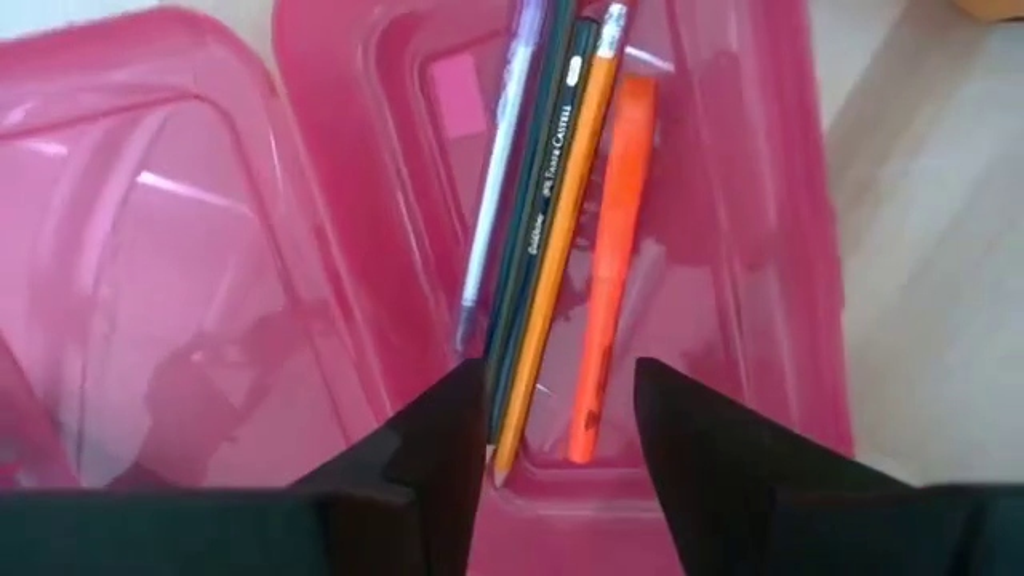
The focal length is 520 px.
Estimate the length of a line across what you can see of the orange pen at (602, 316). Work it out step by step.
Actual size ~ 13.9 cm
Edge pixels: (578, 463), (643, 76)
Apparent size = sqrt((643 - 578)**2 + (463 - 76)**2) = 392 px
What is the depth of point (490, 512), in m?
0.21
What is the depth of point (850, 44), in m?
0.15
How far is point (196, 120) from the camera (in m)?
0.20
